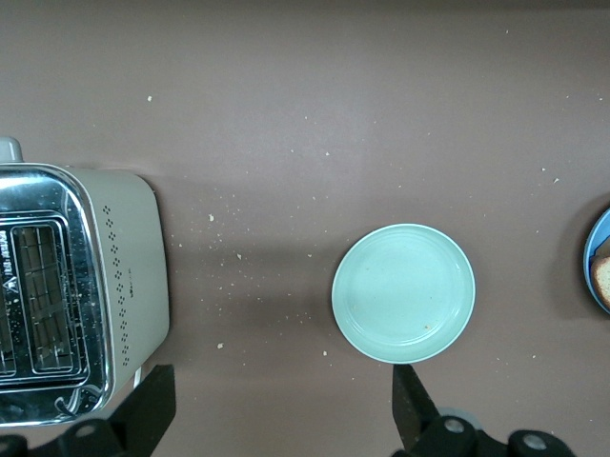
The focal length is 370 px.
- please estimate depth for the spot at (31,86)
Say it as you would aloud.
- Forty-eight centimetres
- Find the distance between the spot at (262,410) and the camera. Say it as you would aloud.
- Fifty-five centimetres
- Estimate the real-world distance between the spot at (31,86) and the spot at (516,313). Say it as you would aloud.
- Seventy-four centimetres
